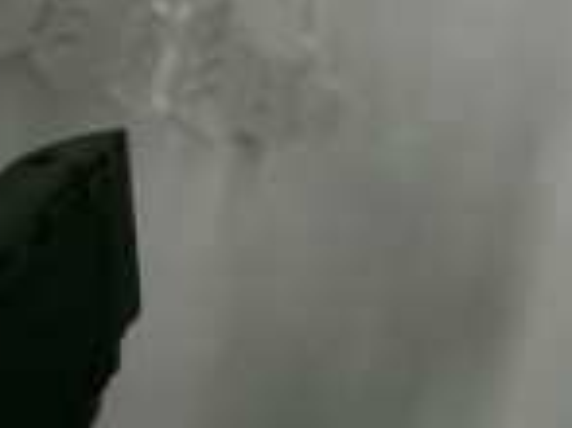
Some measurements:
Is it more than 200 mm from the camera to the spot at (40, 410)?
No

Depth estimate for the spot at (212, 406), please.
146 mm

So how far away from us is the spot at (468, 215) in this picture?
143 mm

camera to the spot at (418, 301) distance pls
145 mm

